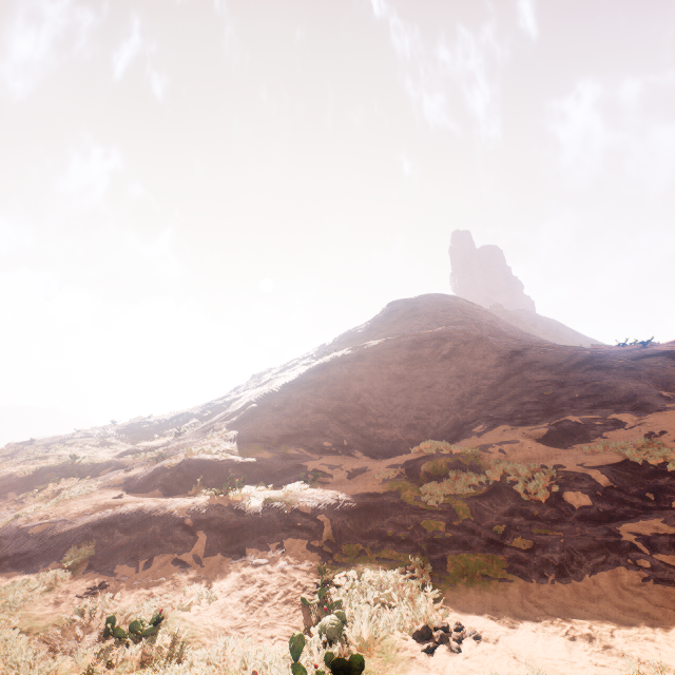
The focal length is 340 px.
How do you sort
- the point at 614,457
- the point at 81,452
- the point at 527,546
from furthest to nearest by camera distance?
the point at 81,452, the point at 614,457, the point at 527,546

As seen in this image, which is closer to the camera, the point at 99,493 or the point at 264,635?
the point at 264,635

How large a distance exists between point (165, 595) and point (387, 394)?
1244 cm

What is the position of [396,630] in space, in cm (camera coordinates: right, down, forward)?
(82, 411, 474)

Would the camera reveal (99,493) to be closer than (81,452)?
Yes

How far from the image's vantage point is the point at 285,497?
9047 millimetres

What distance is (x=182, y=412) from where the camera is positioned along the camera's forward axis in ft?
107

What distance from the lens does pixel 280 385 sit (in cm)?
1998

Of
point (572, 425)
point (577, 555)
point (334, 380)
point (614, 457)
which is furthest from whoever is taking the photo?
point (334, 380)

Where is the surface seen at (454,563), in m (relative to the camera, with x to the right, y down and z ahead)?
(2.14, 4.15, 6.20)

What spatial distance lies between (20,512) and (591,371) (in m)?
22.6

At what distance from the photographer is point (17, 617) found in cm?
615

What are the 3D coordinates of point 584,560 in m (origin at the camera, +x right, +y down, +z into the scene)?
(4.11, 3.71, 5.61)

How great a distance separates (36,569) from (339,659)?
9625 mm

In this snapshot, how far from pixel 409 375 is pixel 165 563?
1328 centimetres

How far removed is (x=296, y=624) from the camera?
5062 millimetres

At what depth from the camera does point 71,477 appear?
1672cm

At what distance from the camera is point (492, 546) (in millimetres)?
6445

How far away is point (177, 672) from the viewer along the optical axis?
3.70 metres

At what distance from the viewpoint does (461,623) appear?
4.66 meters

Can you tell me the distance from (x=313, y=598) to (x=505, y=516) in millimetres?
4196

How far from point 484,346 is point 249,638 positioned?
1685 centimetres
